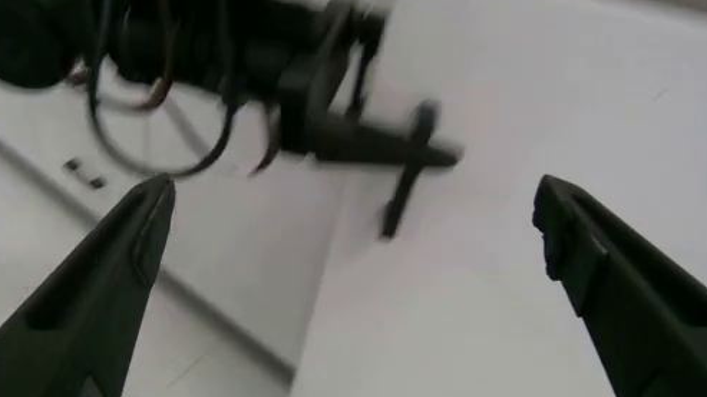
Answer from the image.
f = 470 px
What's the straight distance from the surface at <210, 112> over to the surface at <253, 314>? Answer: 35.0 cm
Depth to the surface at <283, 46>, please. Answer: 23.8 cm
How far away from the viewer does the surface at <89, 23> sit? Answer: 23.7 cm
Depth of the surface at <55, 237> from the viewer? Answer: 98.4 cm
